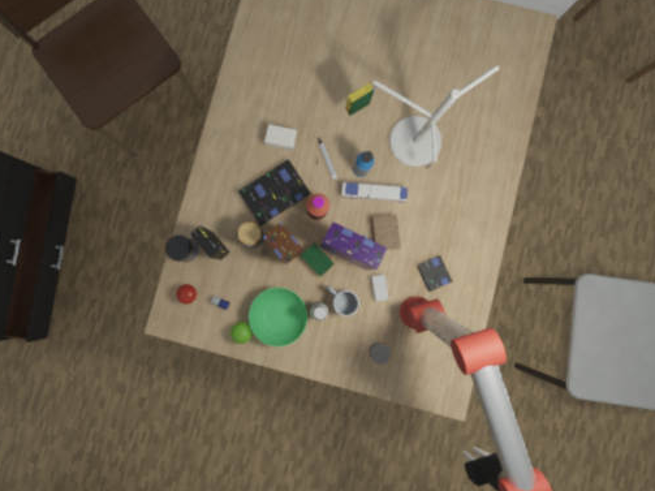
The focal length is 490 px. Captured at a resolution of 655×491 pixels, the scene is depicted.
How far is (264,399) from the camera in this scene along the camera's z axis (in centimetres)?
217.5

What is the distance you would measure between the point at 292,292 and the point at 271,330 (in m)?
0.135

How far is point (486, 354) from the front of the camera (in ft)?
3.145

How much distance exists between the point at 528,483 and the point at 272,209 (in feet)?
2.990

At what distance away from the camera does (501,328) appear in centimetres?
225.1

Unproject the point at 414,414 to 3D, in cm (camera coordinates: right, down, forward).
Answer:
(38.2, 74.6, 220.6)

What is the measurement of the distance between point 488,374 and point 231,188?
0.880 metres

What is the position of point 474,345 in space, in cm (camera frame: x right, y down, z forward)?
(28.1, 19.2, 96.4)

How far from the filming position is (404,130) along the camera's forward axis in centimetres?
148.1

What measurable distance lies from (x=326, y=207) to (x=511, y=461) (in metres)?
0.736

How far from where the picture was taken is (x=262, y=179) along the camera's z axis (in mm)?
1442

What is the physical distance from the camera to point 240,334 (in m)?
1.367

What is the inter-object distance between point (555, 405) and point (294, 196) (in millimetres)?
1601

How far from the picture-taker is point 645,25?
2.380 metres

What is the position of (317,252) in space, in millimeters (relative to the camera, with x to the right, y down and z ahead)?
(-31, 18, 1420)

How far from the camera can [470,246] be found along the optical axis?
1483 millimetres

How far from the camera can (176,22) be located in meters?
2.263
